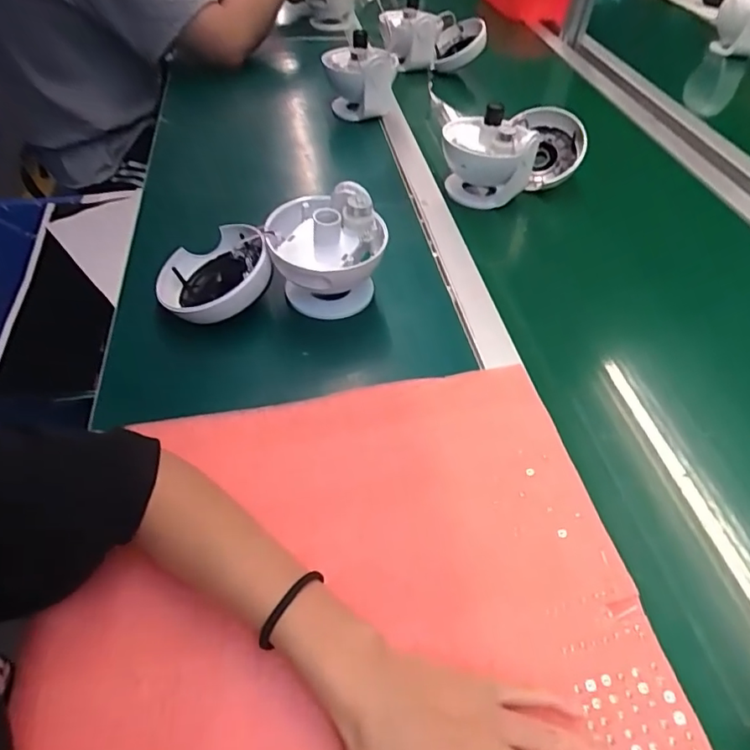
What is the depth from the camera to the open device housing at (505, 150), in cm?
72.6
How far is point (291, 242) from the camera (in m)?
0.491
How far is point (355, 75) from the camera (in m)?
0.817
